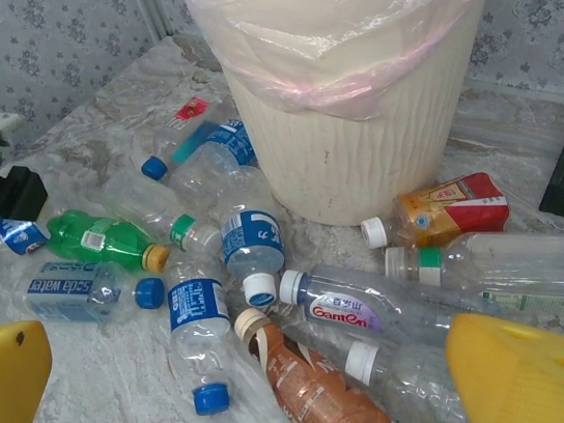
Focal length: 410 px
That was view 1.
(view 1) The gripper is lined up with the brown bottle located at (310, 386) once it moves 5.0 centimeters right and 19.6 centimeters down.
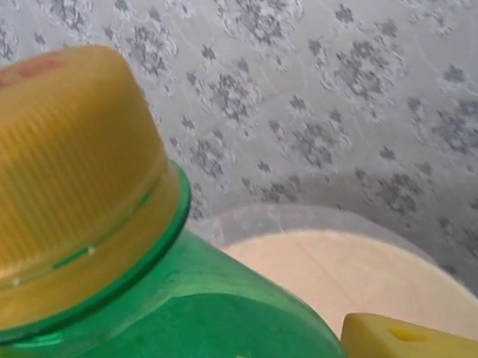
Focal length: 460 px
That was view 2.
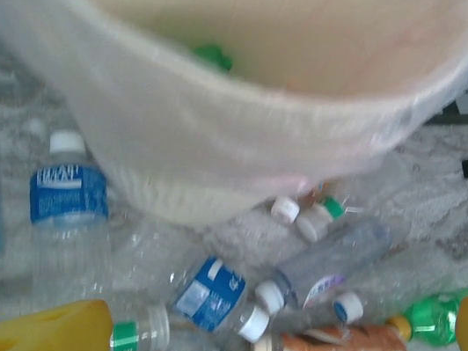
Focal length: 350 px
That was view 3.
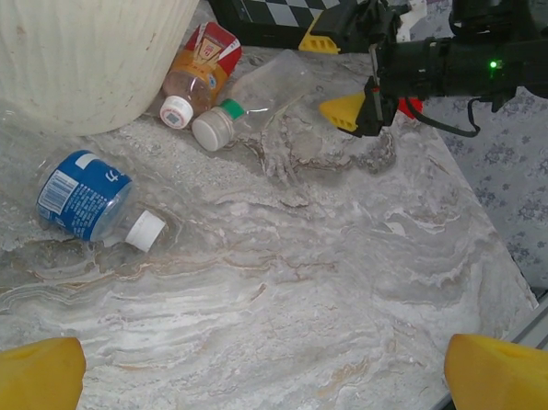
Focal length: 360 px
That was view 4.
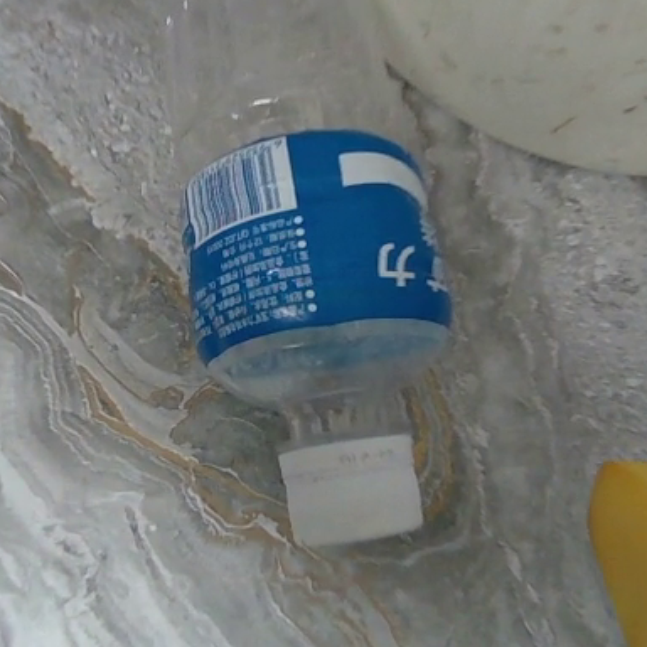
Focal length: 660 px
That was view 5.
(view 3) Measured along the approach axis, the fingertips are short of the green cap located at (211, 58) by 37.4 centimeters.
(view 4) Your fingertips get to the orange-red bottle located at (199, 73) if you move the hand 6.4 centimeters left, 5.0 centimeters up and 32.6 centimeters forward.
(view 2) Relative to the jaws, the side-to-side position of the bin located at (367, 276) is 13.1 centimeters right.
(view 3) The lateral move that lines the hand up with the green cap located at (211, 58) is 8.5 centimeters left.
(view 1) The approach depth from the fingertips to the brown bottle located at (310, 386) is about 14.1 centimeters.
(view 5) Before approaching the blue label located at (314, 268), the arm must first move 0.6 centimeters right and 1.0 centimeters up.
